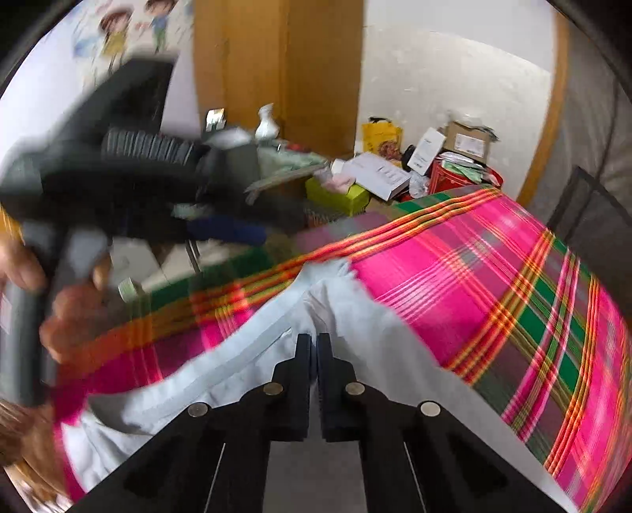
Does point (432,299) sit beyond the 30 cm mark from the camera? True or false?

False.

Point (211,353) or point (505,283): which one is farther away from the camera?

Point (505,283).

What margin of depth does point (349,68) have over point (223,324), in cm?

69.8 cm.

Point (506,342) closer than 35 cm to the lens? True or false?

True.

